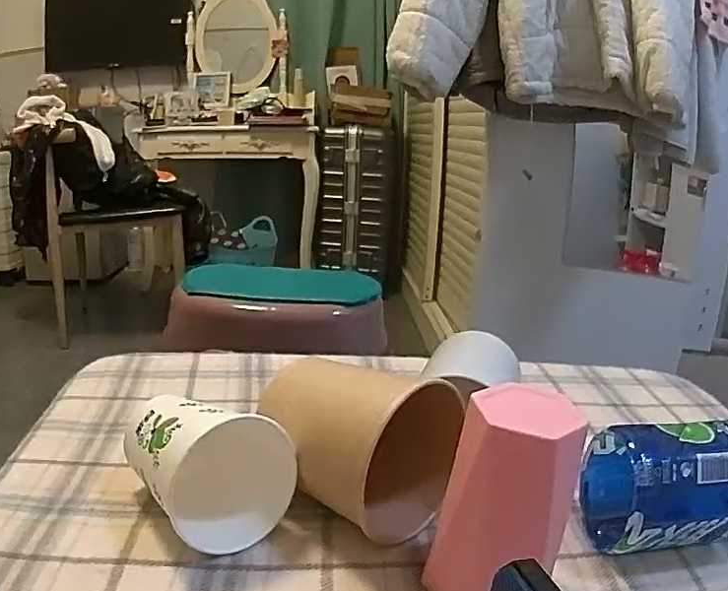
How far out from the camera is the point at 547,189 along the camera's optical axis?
1335 millimetres

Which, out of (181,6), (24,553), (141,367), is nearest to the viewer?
(24,553)

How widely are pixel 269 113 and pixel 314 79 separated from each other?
41.9 centimetres

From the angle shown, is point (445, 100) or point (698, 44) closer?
point (698, 44)

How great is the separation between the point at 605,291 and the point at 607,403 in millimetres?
1001

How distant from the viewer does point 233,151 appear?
2.37 meters

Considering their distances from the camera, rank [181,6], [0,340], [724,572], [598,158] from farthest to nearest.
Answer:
[181,6]
[0,340]
[598,158]
[724,572]

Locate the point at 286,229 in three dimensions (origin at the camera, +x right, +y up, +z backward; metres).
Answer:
(-0.335, 0.289, -2.647)

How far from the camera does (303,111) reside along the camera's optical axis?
8.161ft

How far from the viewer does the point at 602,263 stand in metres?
1.48

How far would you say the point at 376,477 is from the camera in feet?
1.13

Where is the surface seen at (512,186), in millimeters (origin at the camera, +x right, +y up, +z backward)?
(338, 248, -1327)

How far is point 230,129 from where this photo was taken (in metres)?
2.37

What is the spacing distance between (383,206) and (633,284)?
1258mm

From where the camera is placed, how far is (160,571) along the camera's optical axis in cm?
25.5

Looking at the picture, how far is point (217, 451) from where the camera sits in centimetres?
26.8

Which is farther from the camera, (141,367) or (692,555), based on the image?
(141,367)

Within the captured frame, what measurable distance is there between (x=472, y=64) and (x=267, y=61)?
171.2cm

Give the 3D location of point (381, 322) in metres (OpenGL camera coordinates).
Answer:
(0.027, -0.041, -0.940)

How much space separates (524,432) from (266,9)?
8.951ft

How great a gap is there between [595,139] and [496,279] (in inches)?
23.75

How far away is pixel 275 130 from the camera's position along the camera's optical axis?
7.864 feet

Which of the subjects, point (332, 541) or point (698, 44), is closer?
point (332, 541)
